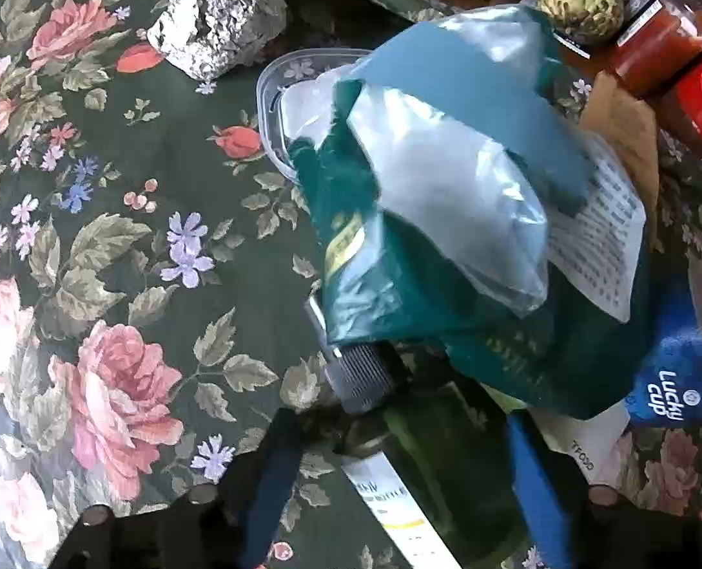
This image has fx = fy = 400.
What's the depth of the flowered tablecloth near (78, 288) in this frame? Approx. 121 mm.
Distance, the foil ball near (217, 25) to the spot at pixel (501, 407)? Approx. 171 mm.
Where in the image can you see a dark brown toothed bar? Not in the image.
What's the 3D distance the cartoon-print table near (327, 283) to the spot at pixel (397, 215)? No cartoon-print table visible.
